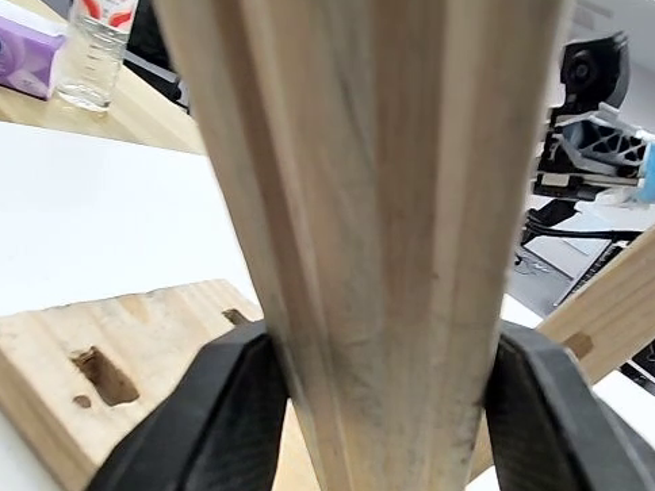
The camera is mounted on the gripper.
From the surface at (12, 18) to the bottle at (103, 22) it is 98 millimeters.
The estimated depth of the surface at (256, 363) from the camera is 75 millimeters.
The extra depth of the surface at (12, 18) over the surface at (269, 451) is 461 millimeters.
